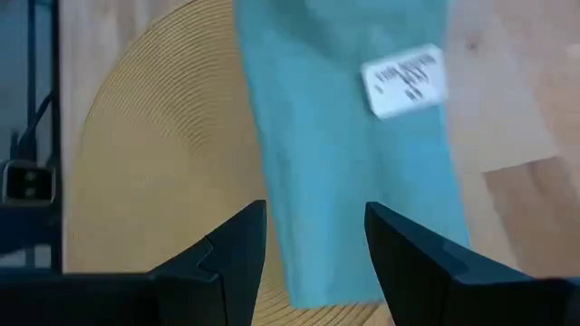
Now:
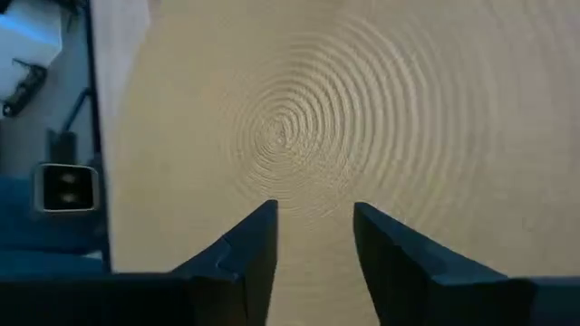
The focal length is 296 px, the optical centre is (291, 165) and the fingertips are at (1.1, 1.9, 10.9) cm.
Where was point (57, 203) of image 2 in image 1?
[19, 195]
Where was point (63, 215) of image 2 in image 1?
[24, 206]
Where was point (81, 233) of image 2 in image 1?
[37, 226]
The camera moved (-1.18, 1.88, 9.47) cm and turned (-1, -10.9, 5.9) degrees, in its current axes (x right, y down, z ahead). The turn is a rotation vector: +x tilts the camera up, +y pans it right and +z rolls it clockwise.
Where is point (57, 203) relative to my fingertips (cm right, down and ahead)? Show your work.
Match in image 1: (19, 195)
Lens distortion: small
Corrected for the turn = (19, 195) rotated by (1, 10.9, -5.9) degrees = (112, 207)
Parallax in x = 112 - 57 = 55 px
Pixels from centre = 112 - 291 = -179 px
Depth = (focal length · move right - pixels from centre · move ahead) / parallax = (296 · (-1.18) - (-179) · 9.47) / 55 = (-349.28 - (-1695.13)) / 55 = 1345.85 / 55 = 24.5 cm
Right of the camera ≈ -19.6 cm
Down from the camera ≈ 3.2 cm
Offset = (right, down, depth) - fingertips = (-19.6, 3.2, 24.5) - (1.1, 1.9, 10.9) = (-20.7, 1.3, 13.6) cm
Is that point where the fingertips would close? no
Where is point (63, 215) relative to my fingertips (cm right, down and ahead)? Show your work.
Match in image 1: (24, 206)
Lens distortion: small
Corrected for the turn = (24, 206) rotated by (1, 10.9, -5.9) degrees = (117, 217)
Parallax in x = 117 - 63 = 54 px
Pixels from centre = 117 - 291 = -174 px
Depth = (focal length · move right - pixels from centre · move ahead) / parallax = (296 · (-1.18) - (-174) · 9.47) / 54 = (-349.28 - (-1647.78)) / 54 = 1298.5 / 54 = 24.0 cm
Right of the camera ≈ -18.7 cm
Down from the camera ≈ 4.1 cm
Offset = (right, down, depth) - fingertips = (-18.7, 4.1, 24.0) - (1.1, 1.9, 10.9) = (-19.8, 2.2, 13.1) cm
Is that point where the fingertips would close? no
